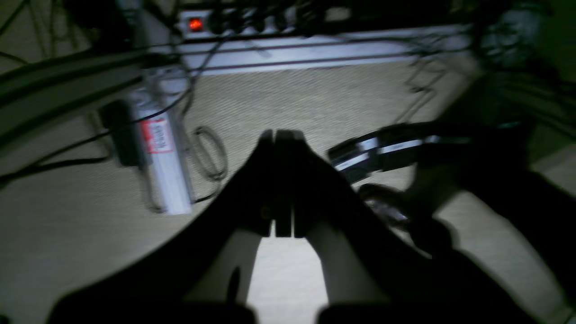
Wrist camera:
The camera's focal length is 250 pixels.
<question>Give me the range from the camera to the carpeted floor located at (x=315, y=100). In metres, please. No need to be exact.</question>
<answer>0.61 metres</answer>
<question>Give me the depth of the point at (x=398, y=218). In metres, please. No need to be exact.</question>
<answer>0.72 metres</answer>
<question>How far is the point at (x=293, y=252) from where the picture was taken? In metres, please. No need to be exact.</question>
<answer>0.83 metres</answer>
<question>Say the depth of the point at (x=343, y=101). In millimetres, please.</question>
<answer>618 millimetres</answer>
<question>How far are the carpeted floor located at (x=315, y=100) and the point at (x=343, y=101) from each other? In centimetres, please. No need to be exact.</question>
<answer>7 centimetres</answer>
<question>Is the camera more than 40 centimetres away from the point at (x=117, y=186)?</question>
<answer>yes</answer>
